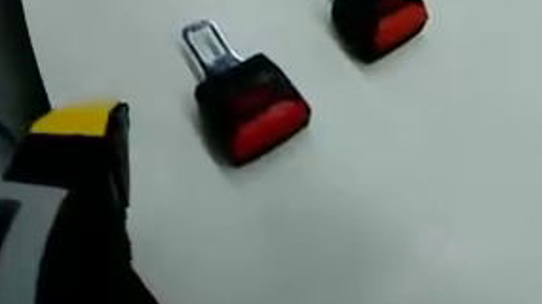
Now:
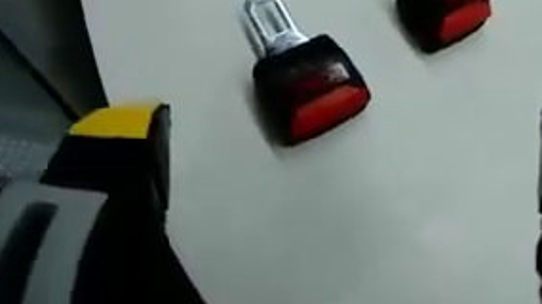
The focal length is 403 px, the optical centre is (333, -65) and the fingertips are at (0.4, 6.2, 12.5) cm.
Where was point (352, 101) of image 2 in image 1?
[293, 118]
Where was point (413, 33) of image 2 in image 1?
[350, 44]
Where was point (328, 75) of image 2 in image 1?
[267, 93]
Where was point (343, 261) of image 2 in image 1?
[306, 277]
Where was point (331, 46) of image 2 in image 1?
[268, 65]
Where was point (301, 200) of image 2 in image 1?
[255, 219]
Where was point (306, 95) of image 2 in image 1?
[248, 115]
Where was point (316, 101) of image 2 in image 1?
[258, 120]
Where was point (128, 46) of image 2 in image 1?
[76, 79]
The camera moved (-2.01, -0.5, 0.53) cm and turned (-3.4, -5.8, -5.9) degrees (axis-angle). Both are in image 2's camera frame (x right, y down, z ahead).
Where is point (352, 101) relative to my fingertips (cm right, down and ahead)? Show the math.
In image 1: (293, 118)
Lens distortion: too large to triangulate
Depth by eye ~ 19.2 cm
Right of the camera ~ 1.0 cm
Down from the camera ~ 8.4 cm
From the fingertips = (right, down, depth) - fingertips = (1.0, 8.4, 19.2) - (0.4, 6.2, 12.5) = (0.6, 2.2, 6.7) cm
Would the fingertips close on that exact spot? no
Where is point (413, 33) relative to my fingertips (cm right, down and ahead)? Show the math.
In image 1: (350, 44)
Lens distortion: too large to triangulate
Depth by eye ~ 24.3 cm
Right of the camera ~ 5.0 cm
Down from the camera ~ 6.1 cm
From the fingertips = (right, down, depth) - fingertips = (5.0, 6.1, 24.3) - (0.4, 6.2, 12.5) = (4.6, -0.1, 11.8) cm
Would the fingertips close on that exact spot? no
